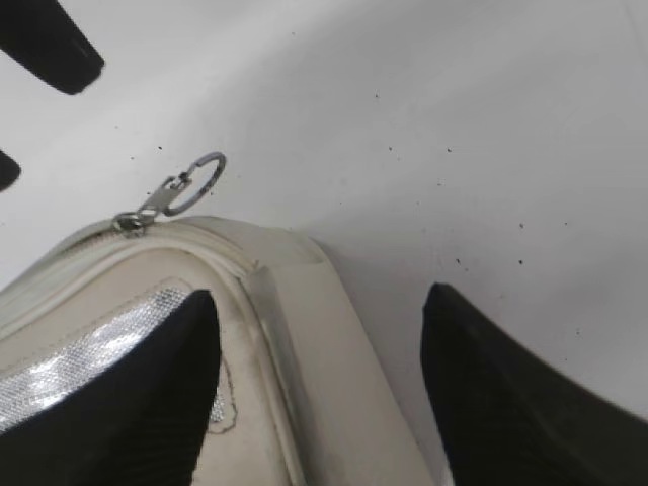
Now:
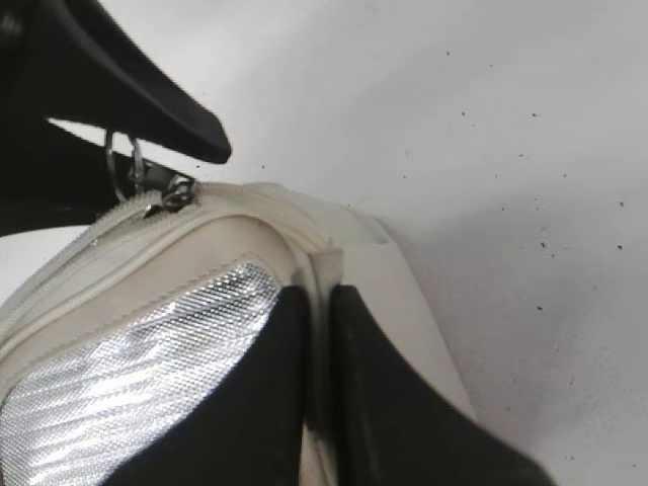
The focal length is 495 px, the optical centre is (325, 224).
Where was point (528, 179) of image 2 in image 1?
[443, 205]
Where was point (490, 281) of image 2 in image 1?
[414, 295]
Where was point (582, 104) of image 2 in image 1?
[487, 141]
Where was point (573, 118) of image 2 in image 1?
[479, 153]
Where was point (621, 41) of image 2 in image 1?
[517, 88]
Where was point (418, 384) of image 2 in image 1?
on the gripper
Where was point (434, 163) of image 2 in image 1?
[365, 191]
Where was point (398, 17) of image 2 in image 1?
[331, 63]
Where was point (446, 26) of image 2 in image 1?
[372, 72]
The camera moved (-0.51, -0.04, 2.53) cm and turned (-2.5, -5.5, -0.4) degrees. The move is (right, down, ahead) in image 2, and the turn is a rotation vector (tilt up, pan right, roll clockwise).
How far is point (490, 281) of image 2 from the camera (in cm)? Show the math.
Same point in image 1: (414, 295)
Lens distortion: small
Corrected for the turn = (414, 295) rotated by (2.5, 5.5, 0.4) degrees = (463, 275)
Parallax in x = 463 − 490 = -27 px
Pixels from centre = 463 − 325 = 138 px
Depth = (focal length × move right − pixels from centre × move ahead) / parallax = (495 × (-0.51) − 138 × 2.53) / (-27) = (-252.45 − 349.14) / (-27) = -601.59 / (-27) = 22.3 cm
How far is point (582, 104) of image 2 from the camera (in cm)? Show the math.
Same point in image 1: (487, 141)
Lens distortion: small
Corrected for the turn = (487, 141) rotated by (2.5, 5.5, 0.4) degrees = (544, 116)
Parallax in x = 544 − 582 = -38 px
Pixels from centre = 544 − 325 = 219 px
Depth = (focal length × move right − pixels from centre × move ahead) / parallax = (495 × (-0.51) − 219 × 2.53) / (-38) = (-252.45 − 554.07) / (-38) = -806.52 / (-38) = 21.2 cm
